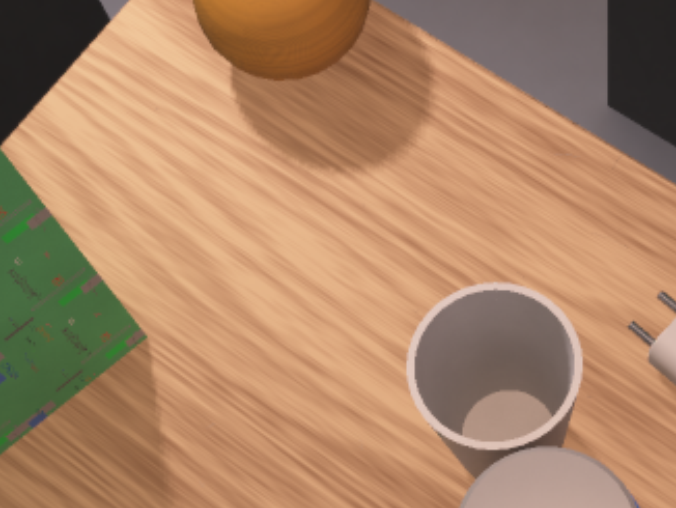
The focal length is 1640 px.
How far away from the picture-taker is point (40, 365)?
705 mm

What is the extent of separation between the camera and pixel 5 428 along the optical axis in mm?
724

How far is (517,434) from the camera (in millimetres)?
702

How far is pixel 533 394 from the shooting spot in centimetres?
70.6

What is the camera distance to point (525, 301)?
630 mm

